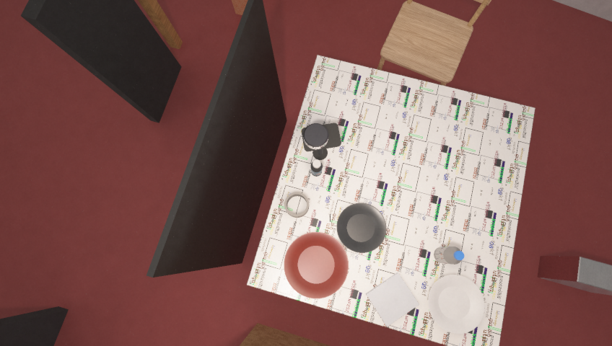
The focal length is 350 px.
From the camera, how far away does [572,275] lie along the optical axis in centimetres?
187.5

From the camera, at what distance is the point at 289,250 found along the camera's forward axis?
4.245ft

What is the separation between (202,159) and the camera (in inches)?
43.74

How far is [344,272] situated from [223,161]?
2.012 ft

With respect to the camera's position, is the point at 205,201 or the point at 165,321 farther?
the point at 165,321

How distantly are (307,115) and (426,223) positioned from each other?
24.91 inches

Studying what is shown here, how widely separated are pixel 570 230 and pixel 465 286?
1468 mm

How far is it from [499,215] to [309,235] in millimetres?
728

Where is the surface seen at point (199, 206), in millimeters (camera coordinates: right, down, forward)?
(-367, 116, 1198)

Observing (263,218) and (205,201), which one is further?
(263,218)

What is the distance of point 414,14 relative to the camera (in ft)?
6.795

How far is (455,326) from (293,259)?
0.620 metres

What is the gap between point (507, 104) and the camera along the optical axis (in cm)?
142.7

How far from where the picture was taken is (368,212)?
133.1cm

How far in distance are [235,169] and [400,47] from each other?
1226mm

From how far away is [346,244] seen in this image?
129.6 centimetres

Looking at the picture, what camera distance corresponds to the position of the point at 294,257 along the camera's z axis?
1.300 meters

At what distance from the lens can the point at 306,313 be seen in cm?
214.3

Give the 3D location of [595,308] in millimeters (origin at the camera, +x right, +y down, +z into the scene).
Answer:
(1764, 824, 2116)

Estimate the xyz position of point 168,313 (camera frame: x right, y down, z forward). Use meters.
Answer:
(-0.854, 0.872, 2.161)
